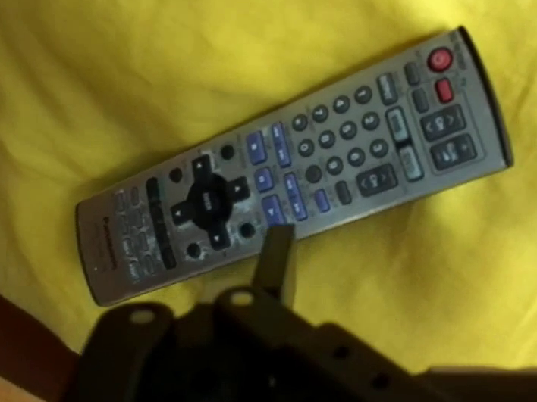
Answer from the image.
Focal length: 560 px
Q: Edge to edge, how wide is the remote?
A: about 4.9 centimetres
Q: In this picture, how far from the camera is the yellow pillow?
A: about 19.3 centimetres
